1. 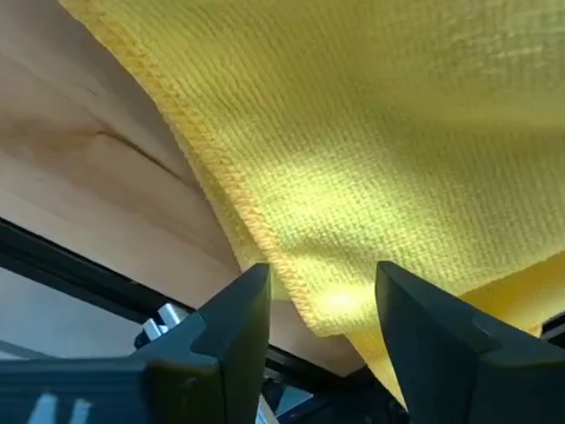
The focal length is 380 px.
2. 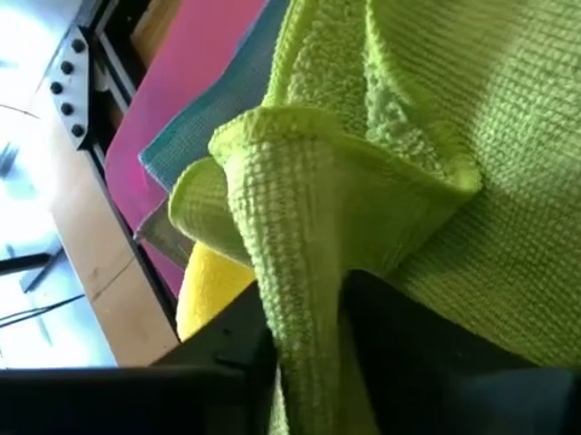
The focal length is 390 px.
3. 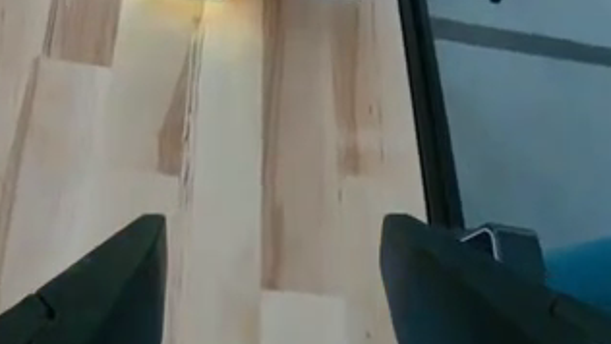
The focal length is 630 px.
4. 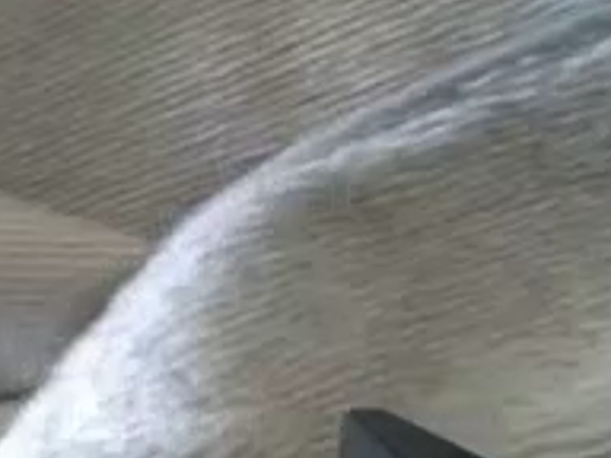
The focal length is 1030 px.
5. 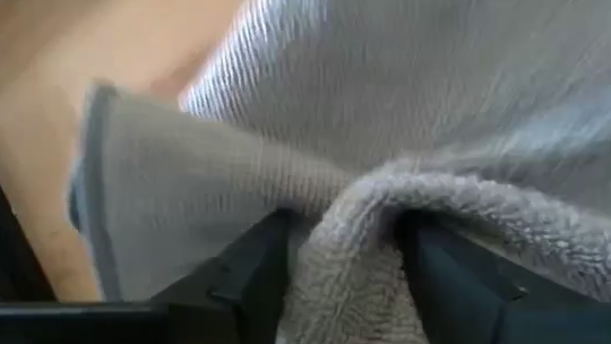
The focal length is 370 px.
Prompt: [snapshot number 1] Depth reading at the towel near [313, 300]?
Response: 13.6 cm.

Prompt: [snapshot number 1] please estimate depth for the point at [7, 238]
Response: 12.6 cm.

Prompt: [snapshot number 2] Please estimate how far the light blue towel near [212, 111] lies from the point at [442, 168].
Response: 10.6 cm.

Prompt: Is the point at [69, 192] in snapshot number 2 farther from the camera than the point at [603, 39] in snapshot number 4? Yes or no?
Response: Yes.

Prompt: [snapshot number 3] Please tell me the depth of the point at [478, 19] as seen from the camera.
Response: 169.0 cm.

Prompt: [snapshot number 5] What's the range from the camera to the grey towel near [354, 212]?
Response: 8.8 cm.

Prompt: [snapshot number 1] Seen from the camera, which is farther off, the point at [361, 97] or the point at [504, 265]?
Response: The point at [504, 265].

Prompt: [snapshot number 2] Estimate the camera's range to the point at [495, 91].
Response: 10.3 cm.

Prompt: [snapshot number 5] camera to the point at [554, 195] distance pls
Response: 8.7 cm.

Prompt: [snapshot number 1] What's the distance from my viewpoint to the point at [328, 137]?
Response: 11.0 cm.

